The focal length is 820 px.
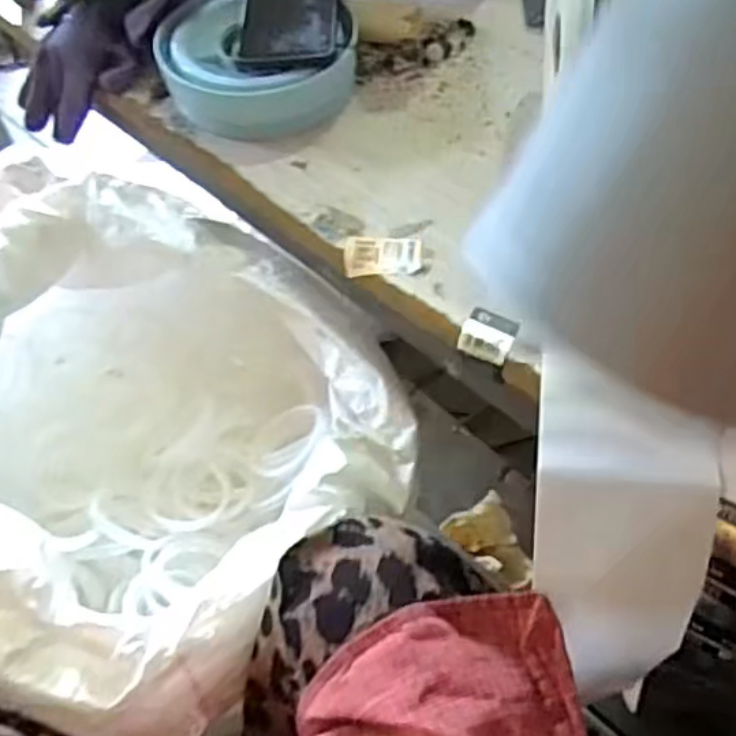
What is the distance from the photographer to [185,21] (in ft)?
2.117

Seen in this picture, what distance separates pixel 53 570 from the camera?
1.647ft

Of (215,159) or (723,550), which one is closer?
(723,550)

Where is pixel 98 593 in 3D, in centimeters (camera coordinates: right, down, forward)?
(-19.0, 15.8, 60.0)

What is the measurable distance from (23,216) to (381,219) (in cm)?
28.9

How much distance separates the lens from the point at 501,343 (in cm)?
50.8

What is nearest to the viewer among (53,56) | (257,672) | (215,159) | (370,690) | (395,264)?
(370,690)

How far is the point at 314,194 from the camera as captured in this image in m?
0.603

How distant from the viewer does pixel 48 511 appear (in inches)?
24.07

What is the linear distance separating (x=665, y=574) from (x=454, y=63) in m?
0.435

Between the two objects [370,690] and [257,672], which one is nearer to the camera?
[370,690]

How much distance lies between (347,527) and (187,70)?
1.242ft

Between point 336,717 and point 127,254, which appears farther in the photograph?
point 127,254

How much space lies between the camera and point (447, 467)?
1.051m

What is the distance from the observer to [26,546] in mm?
504

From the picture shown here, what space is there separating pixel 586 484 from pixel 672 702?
45.1 centimetres

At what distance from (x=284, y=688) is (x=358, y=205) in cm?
32.4

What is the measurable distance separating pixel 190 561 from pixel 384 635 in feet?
0.653

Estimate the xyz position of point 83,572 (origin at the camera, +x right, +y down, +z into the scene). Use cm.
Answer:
(-20.3, 14.6, 60.7)

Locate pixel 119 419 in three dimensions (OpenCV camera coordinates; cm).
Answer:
(-19.6, 4.0, 66.1)

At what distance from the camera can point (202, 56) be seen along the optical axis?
0.636m

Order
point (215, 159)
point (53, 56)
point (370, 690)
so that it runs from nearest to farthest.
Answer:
point (370, 690) → point (215, 159) → point (53, 56)

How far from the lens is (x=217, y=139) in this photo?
0.635 metres
